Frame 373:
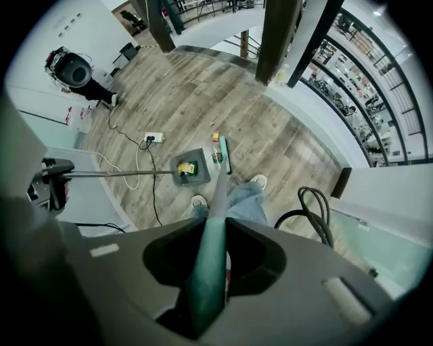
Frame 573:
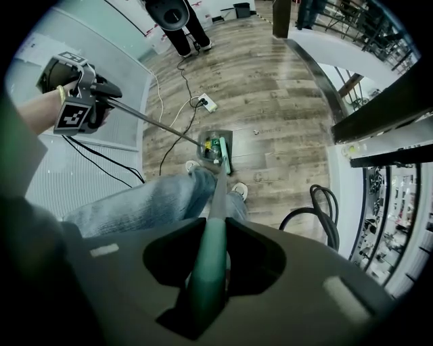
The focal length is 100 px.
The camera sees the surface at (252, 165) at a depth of 0.72 meters.
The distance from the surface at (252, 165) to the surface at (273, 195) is 0.26 meters.
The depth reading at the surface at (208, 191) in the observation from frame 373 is 0.76 meters.
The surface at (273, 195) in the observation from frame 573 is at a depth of 0.67 meters.
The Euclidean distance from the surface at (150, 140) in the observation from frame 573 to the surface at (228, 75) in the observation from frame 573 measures 1.09 meters.
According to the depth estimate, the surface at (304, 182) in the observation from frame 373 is 0.66 meters from the camera.
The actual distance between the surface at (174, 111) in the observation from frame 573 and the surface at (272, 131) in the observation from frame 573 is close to 0.95 meters.
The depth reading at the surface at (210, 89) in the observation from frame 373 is 0.78 meters.
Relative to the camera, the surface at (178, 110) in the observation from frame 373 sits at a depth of 0.82 meters.
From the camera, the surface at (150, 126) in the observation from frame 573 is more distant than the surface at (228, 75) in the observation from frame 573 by 0.28 meters.
